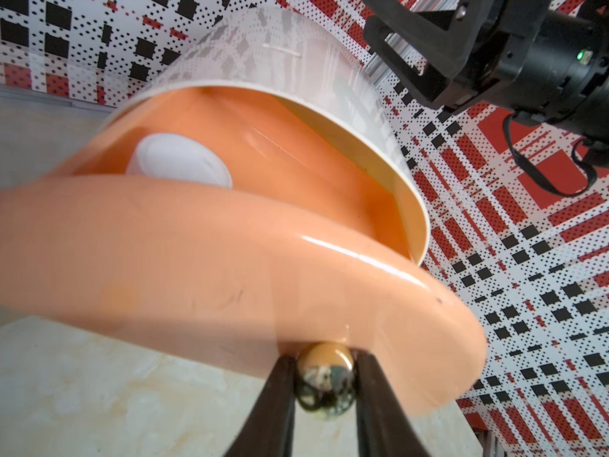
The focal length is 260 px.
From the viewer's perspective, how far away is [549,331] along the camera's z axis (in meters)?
0.432

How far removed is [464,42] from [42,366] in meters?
0.353

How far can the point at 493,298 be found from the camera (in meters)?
0.481

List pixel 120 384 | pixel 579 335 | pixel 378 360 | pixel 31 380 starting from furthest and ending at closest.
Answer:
pixel 579 335 > pixel 120 384 > pixel 31 380 > pixel 378 360

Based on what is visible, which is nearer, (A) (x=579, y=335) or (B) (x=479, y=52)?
(B) (x=479, y=52)

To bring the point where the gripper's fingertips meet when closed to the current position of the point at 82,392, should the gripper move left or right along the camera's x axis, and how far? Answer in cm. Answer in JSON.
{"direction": "left", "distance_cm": 17.6}

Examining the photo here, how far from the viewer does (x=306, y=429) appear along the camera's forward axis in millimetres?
296

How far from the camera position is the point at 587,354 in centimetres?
40.2

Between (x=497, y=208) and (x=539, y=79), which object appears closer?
(x=539, y=79)

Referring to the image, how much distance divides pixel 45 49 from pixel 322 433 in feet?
1.707

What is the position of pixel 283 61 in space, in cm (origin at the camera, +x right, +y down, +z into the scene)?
(-1.1, -8.4, 13.9)

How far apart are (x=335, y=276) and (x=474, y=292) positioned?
1.838ft

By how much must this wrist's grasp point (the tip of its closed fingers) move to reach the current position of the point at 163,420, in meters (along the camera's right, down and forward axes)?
(-0.127, 0.104, 0.135)

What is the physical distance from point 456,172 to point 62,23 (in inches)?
23.79

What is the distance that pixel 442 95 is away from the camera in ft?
0.620

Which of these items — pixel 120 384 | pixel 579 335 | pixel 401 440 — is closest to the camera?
pixel 401 440

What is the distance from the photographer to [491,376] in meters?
0.505

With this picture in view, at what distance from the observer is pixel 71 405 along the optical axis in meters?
0.205

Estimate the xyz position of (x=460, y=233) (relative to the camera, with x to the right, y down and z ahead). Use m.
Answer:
(0.319, 0.010, 0.500)

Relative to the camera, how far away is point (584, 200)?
377 millimetres

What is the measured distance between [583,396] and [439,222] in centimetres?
36.6

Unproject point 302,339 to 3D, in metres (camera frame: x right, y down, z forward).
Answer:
(0.000, 0.034, 0.085)

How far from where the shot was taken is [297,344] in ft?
0.283

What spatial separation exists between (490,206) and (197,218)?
55.2cm

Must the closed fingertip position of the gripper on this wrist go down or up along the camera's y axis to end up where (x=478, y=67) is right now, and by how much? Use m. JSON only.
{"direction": "up", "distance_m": 0.148}

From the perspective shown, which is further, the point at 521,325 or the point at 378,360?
the point at 521,325

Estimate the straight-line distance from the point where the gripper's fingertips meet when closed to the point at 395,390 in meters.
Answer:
0.035
